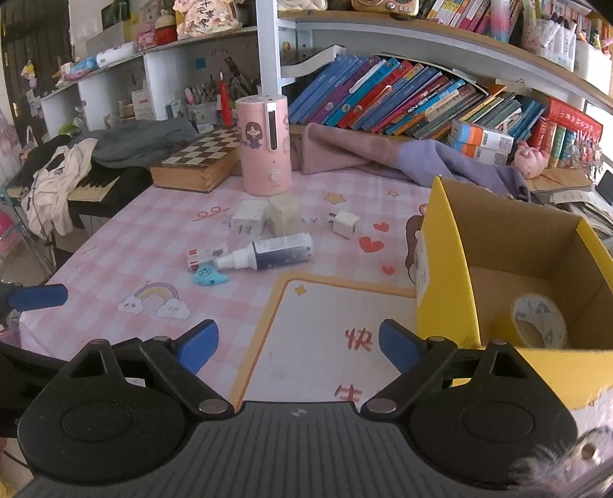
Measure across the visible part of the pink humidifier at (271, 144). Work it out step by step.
Actual size ~ 7.6 cm
Endpoints: (241, 147), (289, 143)
Size in pixels = sqrt((289 - 241)**2 + (147 - 143)**2) = 48 px
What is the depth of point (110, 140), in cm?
61.3
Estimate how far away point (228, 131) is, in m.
0.638
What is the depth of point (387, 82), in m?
0.536
